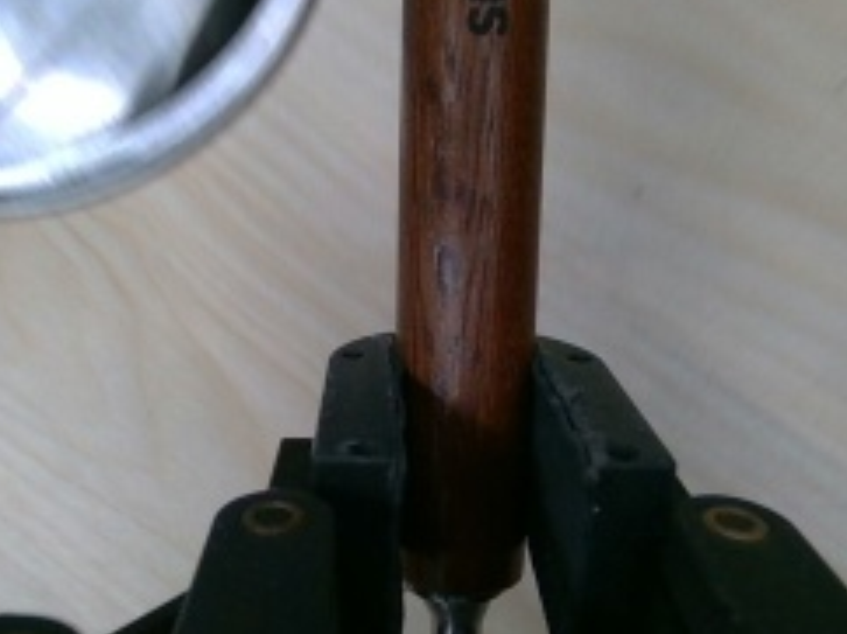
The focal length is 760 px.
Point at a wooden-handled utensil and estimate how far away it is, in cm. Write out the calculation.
Pixel: (474, 183)
Opposite edges: (397, 334), (534, 339)
Span in the image = sqrt((534 - 397)^2 + (339 - 334)^2) = 137 px
Physical span: about 1.6 cm
Depth = focal length * physical span / span in the image = 760 * 1.6 / 137 = 8.9 cm
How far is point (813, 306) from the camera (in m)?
0.15
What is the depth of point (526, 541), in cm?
9.4
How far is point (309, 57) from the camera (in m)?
0.17
